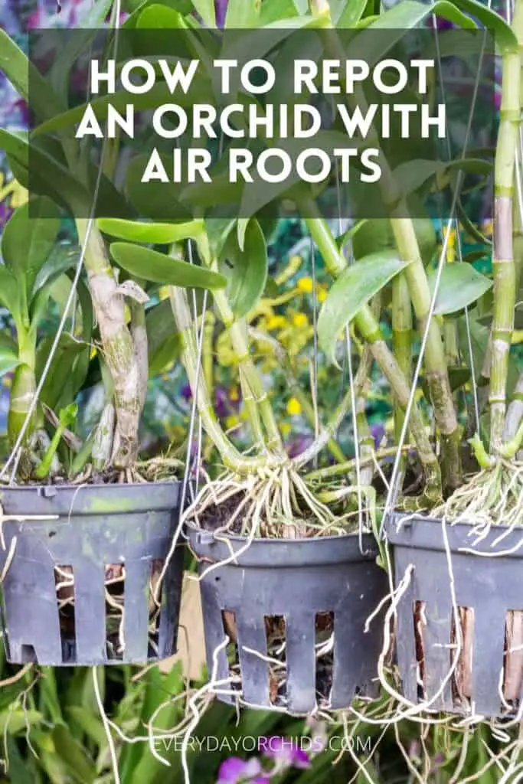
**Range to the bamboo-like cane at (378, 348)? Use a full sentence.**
In camera coordinates, the bamboo-like cane at (378, 348) has a depth of 76.6 cm.

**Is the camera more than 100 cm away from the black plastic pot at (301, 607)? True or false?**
false

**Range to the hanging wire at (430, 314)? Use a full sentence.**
The z-distance from the camera to the hanging wire at (430, 314) is 74.8 cm.

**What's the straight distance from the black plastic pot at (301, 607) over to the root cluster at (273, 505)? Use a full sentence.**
distance from the black plastic pot at (301, 607) to the root cluster at (273, 505) is roughly 6.2 cm

